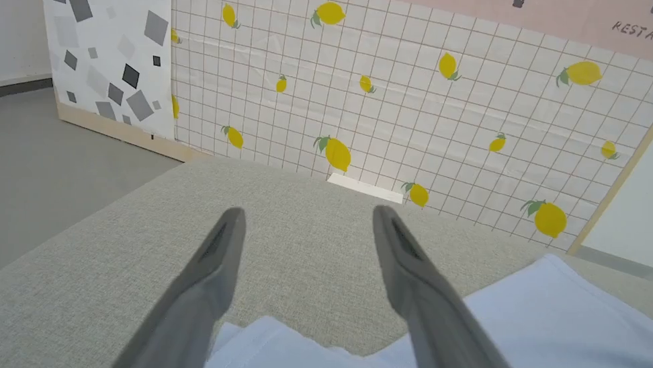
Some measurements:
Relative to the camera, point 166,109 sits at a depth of 107.9 cm.
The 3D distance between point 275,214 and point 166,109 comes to 91.1 cm.
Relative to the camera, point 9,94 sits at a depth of 137.8 cm.
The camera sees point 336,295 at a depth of 27.4 cm.
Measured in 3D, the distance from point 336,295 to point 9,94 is 193.0 cm.
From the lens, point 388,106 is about 89.8 cm away.
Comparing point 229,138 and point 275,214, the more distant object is point 229,138.
